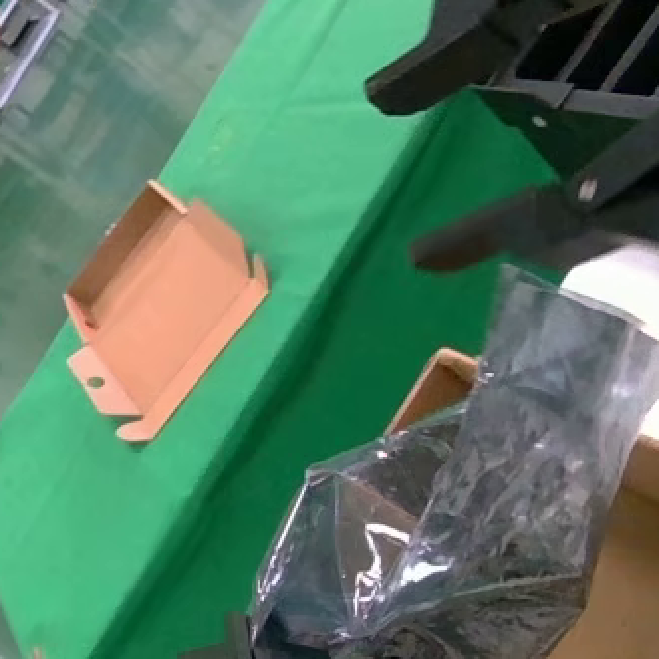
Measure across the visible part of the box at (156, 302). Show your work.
True size ≈ 29.5 cm
Edge pixels: (88, 389), (223, 220)
Size in the image = √((223 − 88)² + (389 − 220)²) = 216 px
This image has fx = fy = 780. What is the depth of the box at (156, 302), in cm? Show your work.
Distance = focal length × true size ÷ size in the image = 780 × 29.5 ÷ 216 = 106.5 cm
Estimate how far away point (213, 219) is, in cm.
101.9
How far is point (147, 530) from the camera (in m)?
0.90
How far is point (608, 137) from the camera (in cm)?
47.7
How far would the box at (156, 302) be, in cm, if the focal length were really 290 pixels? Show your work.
Distance = focal length × true size ÷ size in the image = 290 × 29.5 ÷ 216 = 39.6 cm
